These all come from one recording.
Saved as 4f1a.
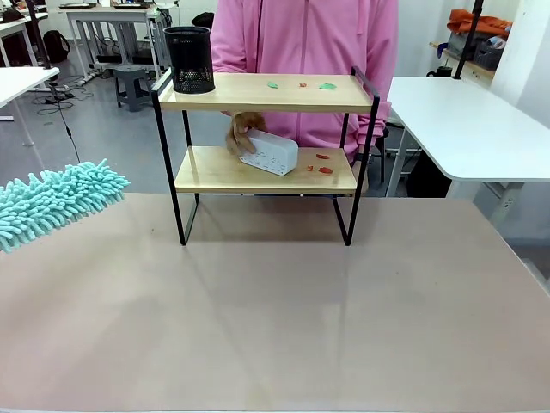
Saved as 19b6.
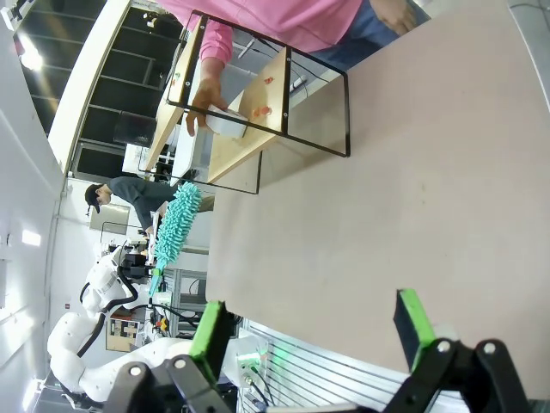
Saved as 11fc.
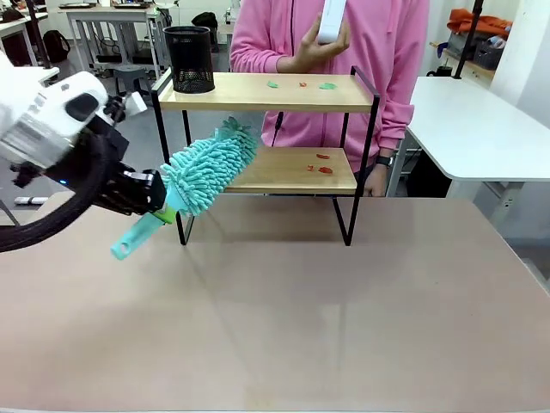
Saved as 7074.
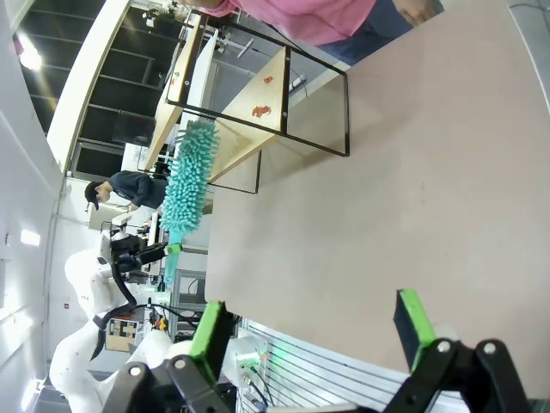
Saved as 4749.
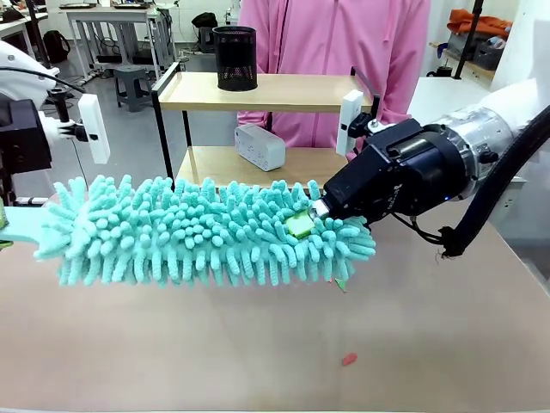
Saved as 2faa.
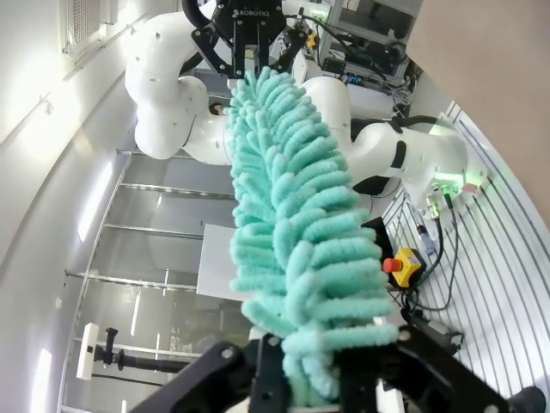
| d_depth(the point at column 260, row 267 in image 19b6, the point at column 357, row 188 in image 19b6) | 34.0 centimetres. |
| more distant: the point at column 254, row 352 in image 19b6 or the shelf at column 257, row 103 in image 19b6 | The point at column 254, row 352 in image 19b6. |
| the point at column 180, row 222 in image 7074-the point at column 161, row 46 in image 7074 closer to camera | The point at column 180, row 222 in image 7074. |
